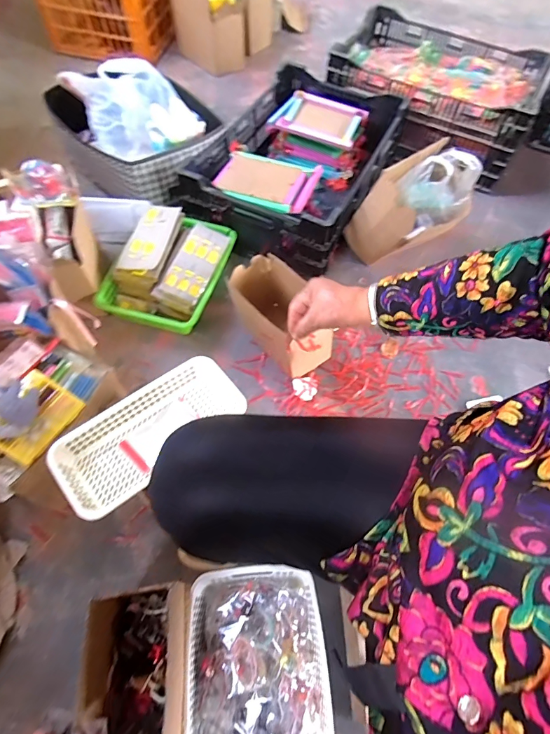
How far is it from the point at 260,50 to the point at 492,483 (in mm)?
2020

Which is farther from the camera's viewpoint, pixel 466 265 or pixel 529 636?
pixel 466 265

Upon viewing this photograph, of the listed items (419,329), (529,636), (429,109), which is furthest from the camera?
(429,109)

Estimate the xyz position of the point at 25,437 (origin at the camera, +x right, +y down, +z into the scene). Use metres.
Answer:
(-0.344, 0.099, 0.548)

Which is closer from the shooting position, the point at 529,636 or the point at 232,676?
the point at 529,636

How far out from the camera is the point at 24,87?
1526 millimetres

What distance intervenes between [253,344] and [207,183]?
0.40 meters

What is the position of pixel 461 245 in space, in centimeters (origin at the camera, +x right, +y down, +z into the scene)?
(55.4, -35.4, 115.3)

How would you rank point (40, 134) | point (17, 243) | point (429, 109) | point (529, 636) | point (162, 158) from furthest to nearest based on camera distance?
point (40, 134), point (429, 109), point (162, 158), point (17, 243), point (529, 636)

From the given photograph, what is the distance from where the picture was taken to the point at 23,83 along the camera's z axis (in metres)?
1.54

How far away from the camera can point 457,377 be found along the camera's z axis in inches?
35.40

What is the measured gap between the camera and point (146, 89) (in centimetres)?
111.0

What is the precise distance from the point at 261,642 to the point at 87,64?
6.719 ft

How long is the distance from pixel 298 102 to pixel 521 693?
1.42m

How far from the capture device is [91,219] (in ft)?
3.44

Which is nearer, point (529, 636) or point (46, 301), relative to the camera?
point (529, 636)

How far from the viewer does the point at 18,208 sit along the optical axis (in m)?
0.78

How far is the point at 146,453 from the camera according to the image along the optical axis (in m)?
0.60

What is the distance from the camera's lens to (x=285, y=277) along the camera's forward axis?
0.82 metres

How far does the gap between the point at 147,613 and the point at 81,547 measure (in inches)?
8.11

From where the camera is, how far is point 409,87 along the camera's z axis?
1186 mm

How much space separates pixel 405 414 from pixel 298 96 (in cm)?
101.0

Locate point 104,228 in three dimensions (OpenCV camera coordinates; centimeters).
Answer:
(-44.7, -36.0, 107.0)
